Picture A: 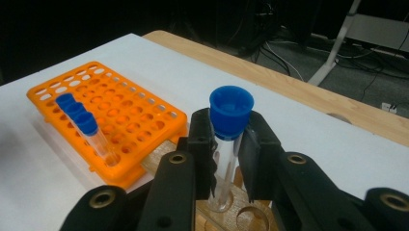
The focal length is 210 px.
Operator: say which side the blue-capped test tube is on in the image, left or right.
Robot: left
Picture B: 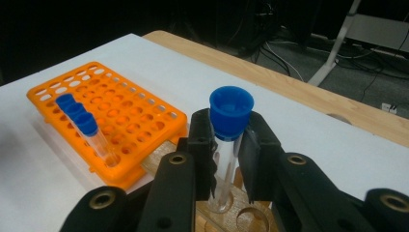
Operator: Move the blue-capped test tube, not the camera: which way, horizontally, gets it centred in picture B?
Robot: right
